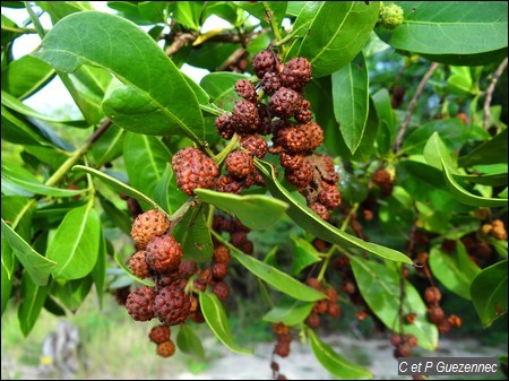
- far object the spot at (276, 5) vs the green leaf @ (140, 81): The spot at (276, 5).
- depth reading for the cone-like fruit @ (193, 170): 19.1 centimeters.
- the red fruit cluster @ (284, 132) distance from viewpoint: 21.0 centimeters.
- the green leaf @ (140, 81) / the red fruit cluster @ (284, 132) distance: 4.4 centimeters.
- the spot at (67, 240) camera distance: 27.5 centimeters.
- distance camera to the spot at (325, 45): 21.3 centimeters.
